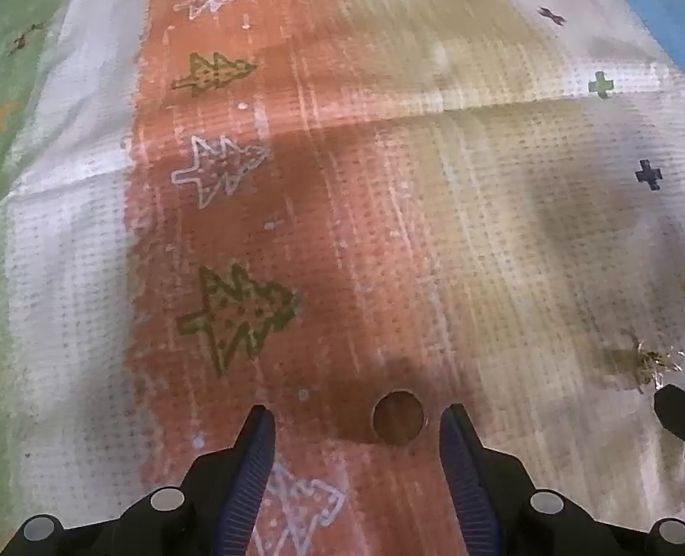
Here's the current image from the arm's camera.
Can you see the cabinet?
no
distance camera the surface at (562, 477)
13.3 cm
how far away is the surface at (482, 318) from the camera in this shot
15.3 cm
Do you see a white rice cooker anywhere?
no
